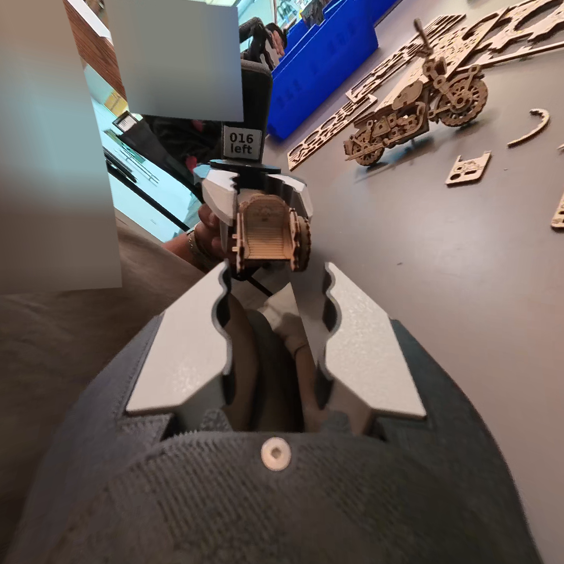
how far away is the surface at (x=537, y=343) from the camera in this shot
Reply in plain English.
I'd estimate 11.4 cm.
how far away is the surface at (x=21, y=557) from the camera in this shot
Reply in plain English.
I'd estimate 3.9 cm.
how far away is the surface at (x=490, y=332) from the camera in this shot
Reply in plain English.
I'd estimate 12.7 cm.
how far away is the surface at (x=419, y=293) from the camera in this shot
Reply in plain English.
I'd estimate 16.3 cm.
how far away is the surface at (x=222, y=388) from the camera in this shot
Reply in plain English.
I'd estimate 7.0 cm.
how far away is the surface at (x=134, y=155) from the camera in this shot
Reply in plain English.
I'd estimate 432.2 cm.
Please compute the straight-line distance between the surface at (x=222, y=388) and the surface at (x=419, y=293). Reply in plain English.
About 14.4 cm apart.
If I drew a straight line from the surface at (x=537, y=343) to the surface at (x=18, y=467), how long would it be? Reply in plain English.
Straight line: 25.2 cm.
